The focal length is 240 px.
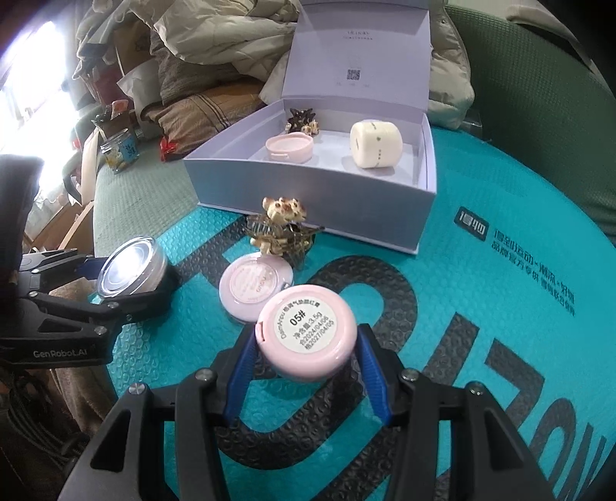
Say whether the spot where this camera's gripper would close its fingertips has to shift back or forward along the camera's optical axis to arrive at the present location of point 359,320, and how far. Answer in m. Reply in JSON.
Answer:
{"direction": "forward", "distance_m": 0.022}

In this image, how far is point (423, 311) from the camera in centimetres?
14.9

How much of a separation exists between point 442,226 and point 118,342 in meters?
0.305

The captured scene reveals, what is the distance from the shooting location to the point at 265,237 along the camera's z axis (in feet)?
0.513

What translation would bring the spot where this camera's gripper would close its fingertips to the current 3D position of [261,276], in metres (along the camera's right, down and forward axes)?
(-0.032, -0.030, 0.034)

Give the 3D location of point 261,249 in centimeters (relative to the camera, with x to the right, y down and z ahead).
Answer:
(-3.0, -1.2, 16.2)

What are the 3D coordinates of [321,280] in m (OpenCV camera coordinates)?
(0.011, 0.010, 0.171)

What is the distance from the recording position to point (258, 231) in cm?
15.6

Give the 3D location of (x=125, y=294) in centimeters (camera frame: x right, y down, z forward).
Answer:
(-12.5, 1.9, 13.0)

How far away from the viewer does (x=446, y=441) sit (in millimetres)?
94

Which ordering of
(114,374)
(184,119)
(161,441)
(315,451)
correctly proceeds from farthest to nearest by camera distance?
1. (184,119)
2. (114,374)
3. (315,451)
4. (161,441)

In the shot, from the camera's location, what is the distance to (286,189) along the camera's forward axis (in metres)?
0.175

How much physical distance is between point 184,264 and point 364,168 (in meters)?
0.209

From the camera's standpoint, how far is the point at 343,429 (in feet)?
0.362

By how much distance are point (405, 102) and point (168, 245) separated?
13.51 inches

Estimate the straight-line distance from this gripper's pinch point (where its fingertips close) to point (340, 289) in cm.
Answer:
4.8

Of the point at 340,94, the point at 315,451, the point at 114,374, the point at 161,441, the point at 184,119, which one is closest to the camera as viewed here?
the point at 161,441

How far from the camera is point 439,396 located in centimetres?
6.6

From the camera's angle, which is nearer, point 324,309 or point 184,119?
point 324,309

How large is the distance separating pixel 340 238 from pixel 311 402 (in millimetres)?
126

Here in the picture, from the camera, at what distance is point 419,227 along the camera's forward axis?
153 mm

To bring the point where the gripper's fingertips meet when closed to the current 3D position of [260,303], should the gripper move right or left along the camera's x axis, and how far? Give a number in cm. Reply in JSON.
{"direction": "left", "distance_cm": 3.1}

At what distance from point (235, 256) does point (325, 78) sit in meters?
0.297

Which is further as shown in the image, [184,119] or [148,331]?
[184,119]

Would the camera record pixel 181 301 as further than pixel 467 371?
Yes

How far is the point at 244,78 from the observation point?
369 mm

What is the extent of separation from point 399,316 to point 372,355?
71mm
